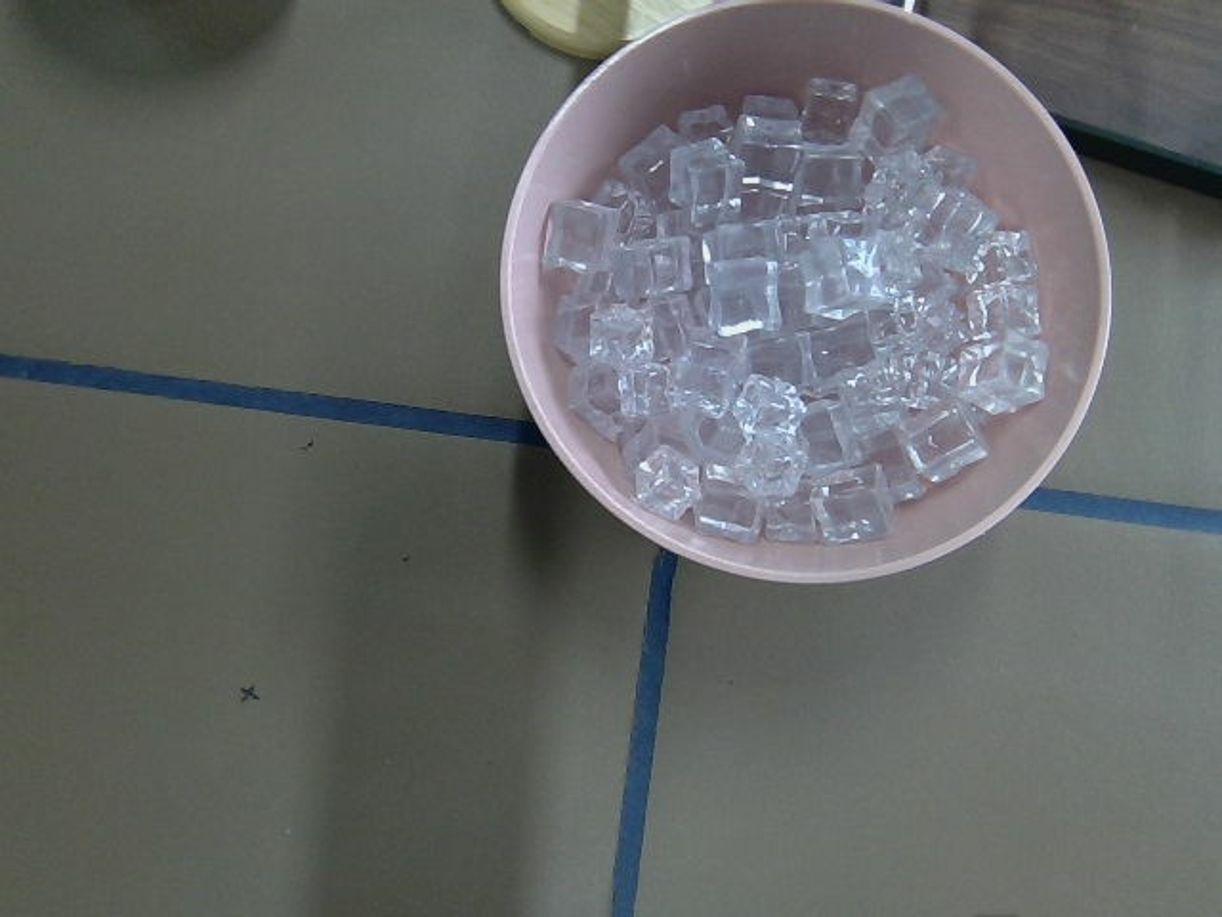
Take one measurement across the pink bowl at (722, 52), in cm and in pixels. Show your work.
Actual size ≈ 20.5 cm
Edge pixels: (503, 291), (1108, 291)
Size in pixels = 1108 - 503 = 605 px
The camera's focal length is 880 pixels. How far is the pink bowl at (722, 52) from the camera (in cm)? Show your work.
Depth = focal length × actual size / size in pixels = 880 × 20.5 / 605 = 29.8 cm
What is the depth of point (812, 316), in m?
0.322
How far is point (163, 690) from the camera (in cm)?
37.0
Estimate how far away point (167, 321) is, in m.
0.388
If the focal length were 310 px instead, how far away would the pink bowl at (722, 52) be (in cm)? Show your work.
Depth = focal length × actual size / size in pixels = 310 × 20.5 / 605 = 10.5 cm
